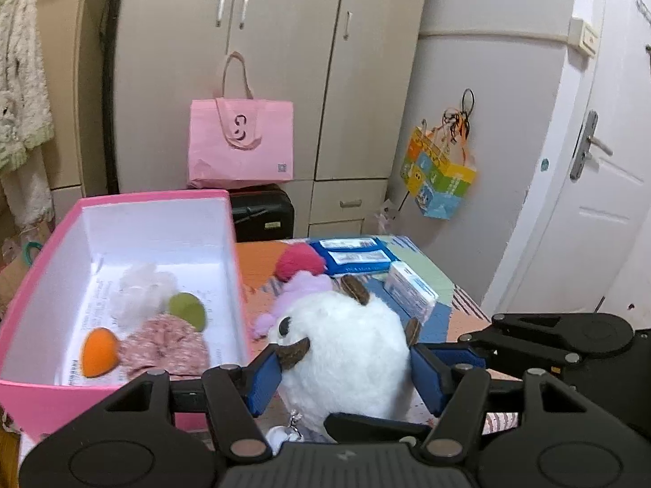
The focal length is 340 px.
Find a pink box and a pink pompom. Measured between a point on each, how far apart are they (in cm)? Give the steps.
Pink box: at (182, 232), depth ≈ 39.8 cm
Pink pompom: at (299, 256), depth ≈ 43.4 cm
Difference in the image plane ≈ 15.5 cm
Depth difference = 43.4 − 39.8 = 3.6 cm
Straight-line distance = √(difference in the image plane² + depth difference²) = √(15.5² + 3.6²) = 15.9 cm
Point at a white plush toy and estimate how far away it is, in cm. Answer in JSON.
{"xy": [344, 353], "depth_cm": 14.1}
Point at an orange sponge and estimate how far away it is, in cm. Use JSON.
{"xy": [100, 357], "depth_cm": 24.7}
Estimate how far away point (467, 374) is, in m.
0.099
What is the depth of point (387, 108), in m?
1.175
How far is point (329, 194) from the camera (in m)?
1.293
